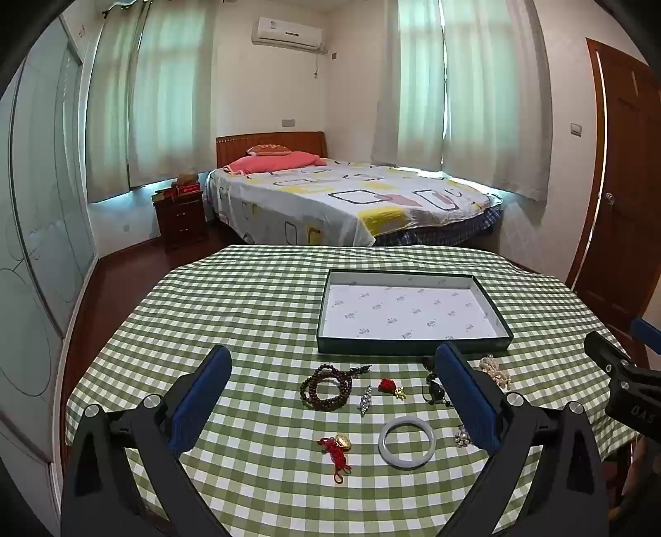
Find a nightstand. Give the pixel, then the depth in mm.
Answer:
(182, 218), 1893 mm

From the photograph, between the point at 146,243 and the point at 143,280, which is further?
the point at 146,243

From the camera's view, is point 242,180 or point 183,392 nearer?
point 183,392

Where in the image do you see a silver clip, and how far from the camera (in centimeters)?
[365,400], 29.9 centimeters

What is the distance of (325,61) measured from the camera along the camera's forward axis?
7.650ft

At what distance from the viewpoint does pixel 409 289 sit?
53.0cm

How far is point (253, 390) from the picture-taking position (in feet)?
1.016

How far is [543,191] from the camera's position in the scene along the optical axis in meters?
1.233

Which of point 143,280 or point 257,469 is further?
point 143,280

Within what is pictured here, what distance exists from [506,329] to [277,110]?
9.782 ft

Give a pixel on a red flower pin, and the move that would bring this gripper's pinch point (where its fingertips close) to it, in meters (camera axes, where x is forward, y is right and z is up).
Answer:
[389,384], offset (0.182, 0.075, -0.111)

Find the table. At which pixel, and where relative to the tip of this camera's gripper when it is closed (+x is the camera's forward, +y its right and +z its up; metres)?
[256,297], offset (0.373, -0.159, -0.009)

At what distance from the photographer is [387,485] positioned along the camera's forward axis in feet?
0.645

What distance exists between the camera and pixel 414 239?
97.8 centimetres

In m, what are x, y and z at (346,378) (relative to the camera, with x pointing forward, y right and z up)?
(0.327, 0.017, -0.141)

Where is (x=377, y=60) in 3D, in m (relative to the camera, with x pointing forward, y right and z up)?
(1.858, 0.449, 2.213)

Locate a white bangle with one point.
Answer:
[407, 443]

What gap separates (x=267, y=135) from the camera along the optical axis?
7.847ft

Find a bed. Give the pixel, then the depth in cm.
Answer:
(338, 201), 93.5 cm

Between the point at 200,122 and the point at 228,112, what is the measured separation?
36.9 centimetres

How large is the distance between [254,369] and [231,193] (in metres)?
1.617

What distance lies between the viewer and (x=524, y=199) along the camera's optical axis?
4.599ft

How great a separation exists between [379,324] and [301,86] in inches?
122.25
